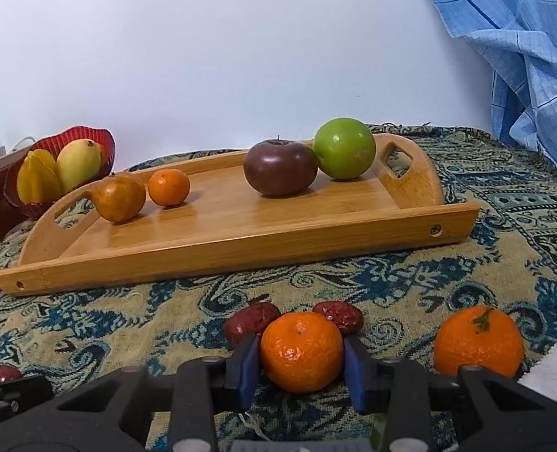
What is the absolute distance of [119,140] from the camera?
0.752 m

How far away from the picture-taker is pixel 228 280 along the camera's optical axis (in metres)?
0.236

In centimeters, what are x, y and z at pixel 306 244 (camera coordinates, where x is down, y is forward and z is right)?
(1.2, 23.0, 1.7)

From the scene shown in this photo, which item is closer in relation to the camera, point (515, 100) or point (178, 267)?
point (178, 267)

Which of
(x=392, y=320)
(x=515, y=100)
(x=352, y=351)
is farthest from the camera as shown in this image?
(x=515, y=100)

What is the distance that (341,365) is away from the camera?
0.439 ft

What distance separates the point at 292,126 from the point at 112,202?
0.485 metres

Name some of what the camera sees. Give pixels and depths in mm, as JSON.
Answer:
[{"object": "mandarin", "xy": [302, 351], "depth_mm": 127}]

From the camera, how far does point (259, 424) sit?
5.61 inches

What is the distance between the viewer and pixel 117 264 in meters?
0.239

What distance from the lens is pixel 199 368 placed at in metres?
0.091

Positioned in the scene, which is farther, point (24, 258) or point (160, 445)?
point (24, 258)

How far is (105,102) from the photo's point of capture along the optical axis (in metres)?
0.718

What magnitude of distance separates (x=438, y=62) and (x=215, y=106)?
0.469 m

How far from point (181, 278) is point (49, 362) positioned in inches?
4.24

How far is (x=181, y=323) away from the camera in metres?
0.205

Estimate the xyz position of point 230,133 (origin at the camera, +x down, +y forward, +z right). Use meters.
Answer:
(-0.190, 0.746, -0.100)

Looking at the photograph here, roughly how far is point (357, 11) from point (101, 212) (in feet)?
1.994
